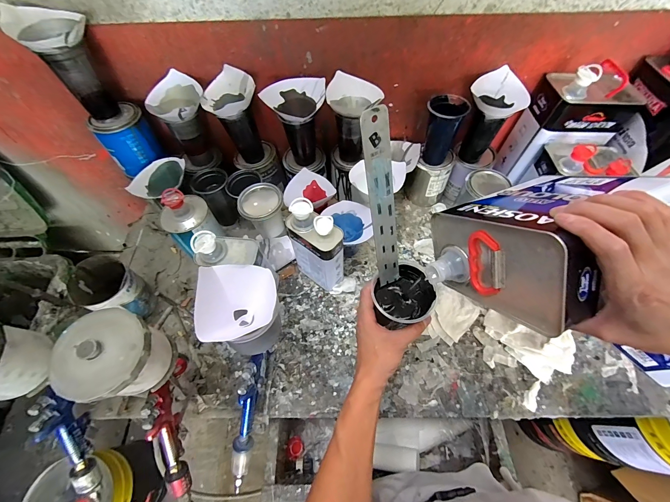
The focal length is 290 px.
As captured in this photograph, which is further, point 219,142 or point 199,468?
point 199,468

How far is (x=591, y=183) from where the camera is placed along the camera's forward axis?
340 mm

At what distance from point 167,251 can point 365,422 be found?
2.119 feet

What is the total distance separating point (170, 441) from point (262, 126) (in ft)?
2.227

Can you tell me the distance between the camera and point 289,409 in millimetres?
565

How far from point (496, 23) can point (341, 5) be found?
11.67 inches

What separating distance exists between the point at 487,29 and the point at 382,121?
0.480 meters

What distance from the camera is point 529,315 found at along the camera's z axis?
11.42 inches

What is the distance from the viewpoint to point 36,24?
1.584 feet

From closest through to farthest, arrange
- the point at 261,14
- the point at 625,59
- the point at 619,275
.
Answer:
the point at 619,275
the point at 261,14
the point at 625,59

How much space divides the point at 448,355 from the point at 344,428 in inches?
13.77

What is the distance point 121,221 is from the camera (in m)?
1.039

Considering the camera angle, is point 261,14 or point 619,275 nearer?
point 619,275

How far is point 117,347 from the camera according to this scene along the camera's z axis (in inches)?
13.35

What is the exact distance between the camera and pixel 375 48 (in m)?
0.580

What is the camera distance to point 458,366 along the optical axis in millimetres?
592

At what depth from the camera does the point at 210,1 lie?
50.6 centimetres

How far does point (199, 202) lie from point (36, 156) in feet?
1.839

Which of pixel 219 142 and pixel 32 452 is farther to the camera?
pixel 32 452

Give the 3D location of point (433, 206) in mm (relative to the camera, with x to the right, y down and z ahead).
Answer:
(275, -123, 802)

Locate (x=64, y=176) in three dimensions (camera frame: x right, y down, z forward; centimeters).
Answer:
(-79.1, -21.7, 84.4)

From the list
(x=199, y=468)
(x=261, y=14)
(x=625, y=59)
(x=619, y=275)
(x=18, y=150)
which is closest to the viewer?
(x=619, y=275)

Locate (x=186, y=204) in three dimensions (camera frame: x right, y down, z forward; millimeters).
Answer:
(-307, -96, 598)
